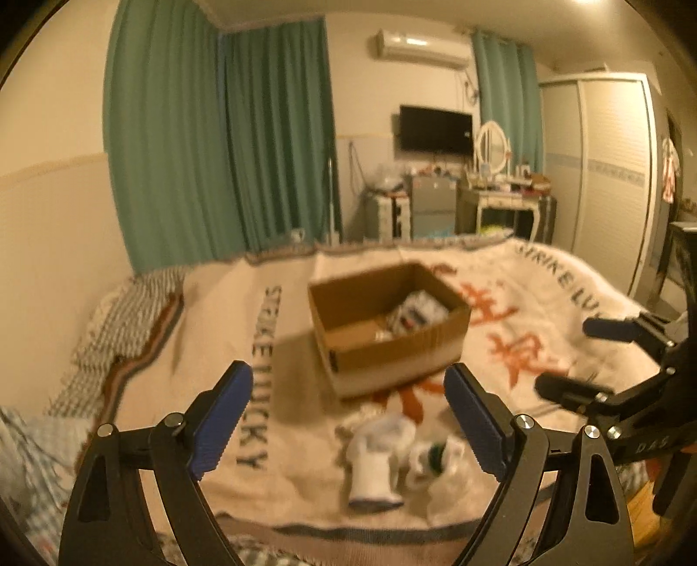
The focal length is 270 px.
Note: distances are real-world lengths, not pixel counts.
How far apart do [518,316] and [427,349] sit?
0.975 ft

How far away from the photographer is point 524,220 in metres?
2.184

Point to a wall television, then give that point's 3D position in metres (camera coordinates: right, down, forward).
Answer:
(436,129), at (0.798, -1.437, 1.947)

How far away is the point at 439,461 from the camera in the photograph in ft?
0.708

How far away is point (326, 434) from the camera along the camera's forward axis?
32.2 centimetres

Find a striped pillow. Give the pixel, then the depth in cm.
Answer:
(126, 318), 52.9 cm

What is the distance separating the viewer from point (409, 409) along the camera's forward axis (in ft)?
1.095

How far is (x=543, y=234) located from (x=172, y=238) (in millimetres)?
3021

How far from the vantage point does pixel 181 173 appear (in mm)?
1169

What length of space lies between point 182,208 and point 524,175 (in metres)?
2.915

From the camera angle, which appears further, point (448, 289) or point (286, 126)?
point (286, 126)

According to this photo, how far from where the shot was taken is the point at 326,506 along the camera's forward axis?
23.0 cm

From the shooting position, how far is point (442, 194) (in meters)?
1.936

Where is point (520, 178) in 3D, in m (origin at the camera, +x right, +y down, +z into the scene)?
(1.709, -1.111, 2.038)

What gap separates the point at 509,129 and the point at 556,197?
850 millimetres

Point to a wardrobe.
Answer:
[610, 174]

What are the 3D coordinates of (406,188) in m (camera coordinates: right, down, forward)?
(0.472, -0.801, 1.927)

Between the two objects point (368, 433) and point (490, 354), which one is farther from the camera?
point (490, 354)

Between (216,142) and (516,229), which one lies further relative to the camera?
(516,229)

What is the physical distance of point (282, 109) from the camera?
1867 mm

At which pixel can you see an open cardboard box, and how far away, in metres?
(388, 325), 0.470 metres
